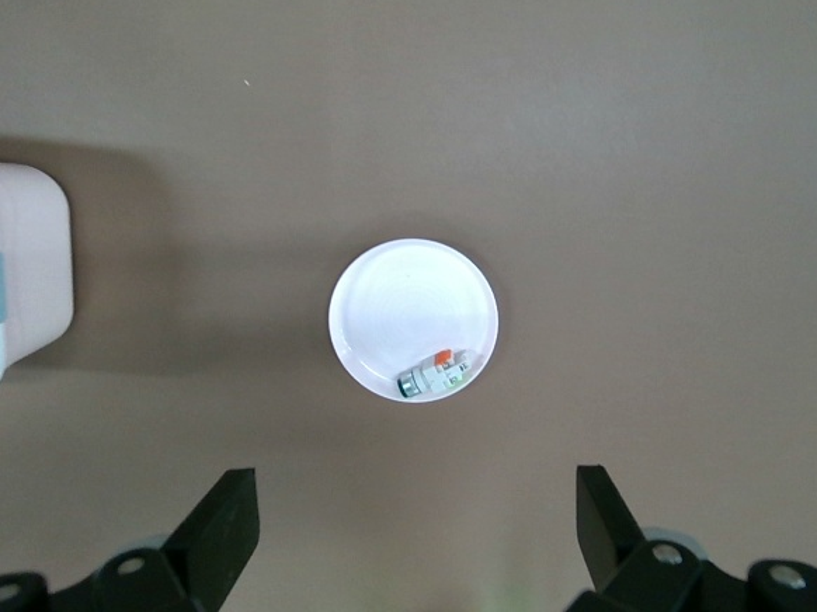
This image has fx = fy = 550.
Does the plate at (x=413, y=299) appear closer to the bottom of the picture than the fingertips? no
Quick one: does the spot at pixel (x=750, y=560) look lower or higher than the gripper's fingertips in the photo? lower
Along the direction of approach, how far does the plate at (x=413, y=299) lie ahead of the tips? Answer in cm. about 44.0 centimetres
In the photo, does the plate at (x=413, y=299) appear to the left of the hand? yes
